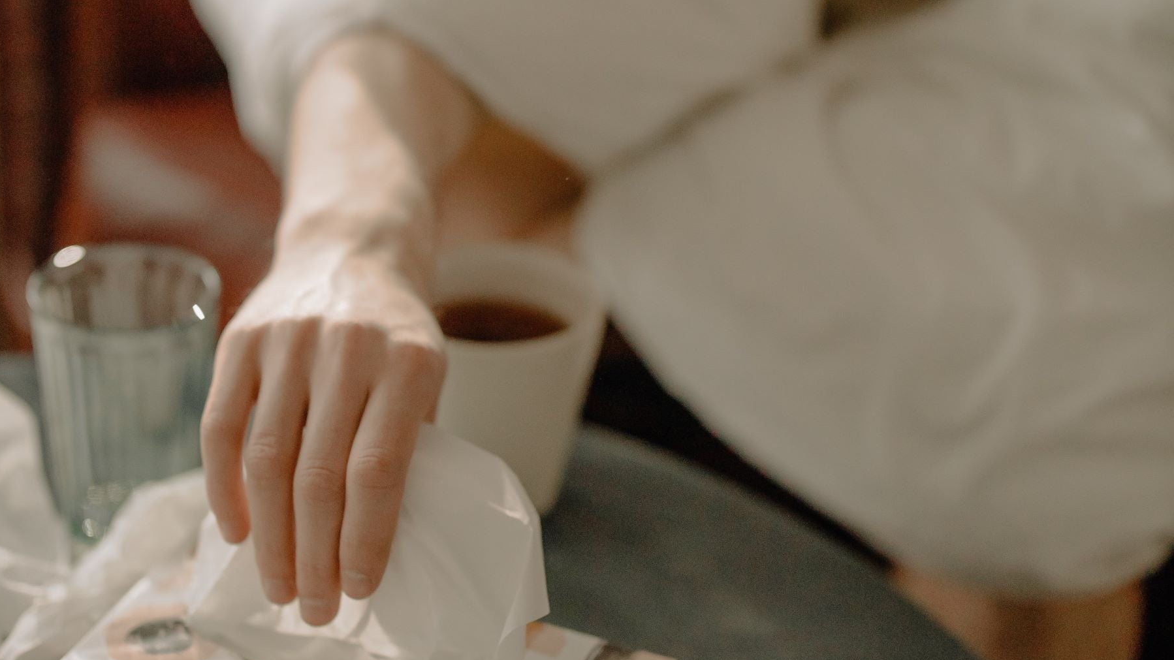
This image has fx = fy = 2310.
What is the longest measurement of the ribbed glass tumbler at (121, 369)? Round it. 5 inches or so.
How wide does the ribbed glass tumbler at (121, 369) measure? Round it. Probably around 3 inches.
Work out which of the ribbed glass tumbler at (121, 369) and the white tissue at (414, 599) is closer to the camera. The white tissue is the nearer one.
Check the length of the white ceramic mug at (520, 371). Round it. Roughly 5 inches.
